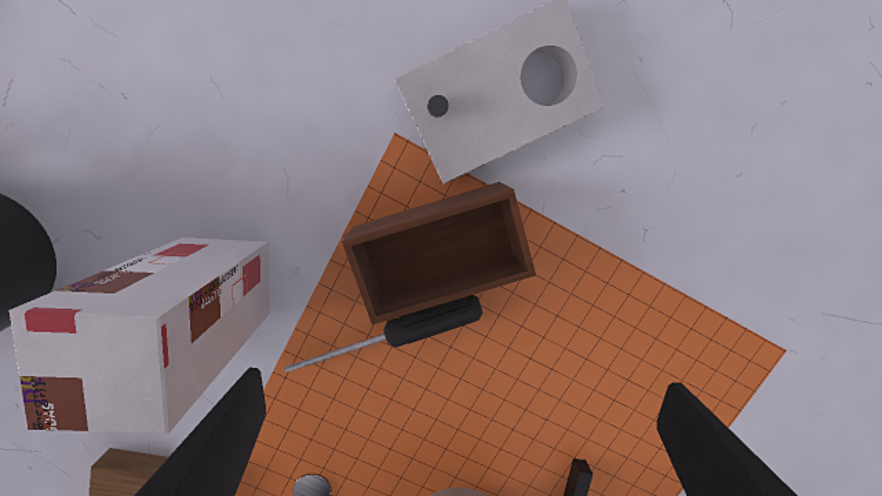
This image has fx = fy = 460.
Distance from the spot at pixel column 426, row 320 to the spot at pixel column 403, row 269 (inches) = 1.1
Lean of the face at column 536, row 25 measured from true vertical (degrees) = 90
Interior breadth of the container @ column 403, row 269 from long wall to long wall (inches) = 1.4
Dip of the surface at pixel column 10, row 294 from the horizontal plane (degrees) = 84
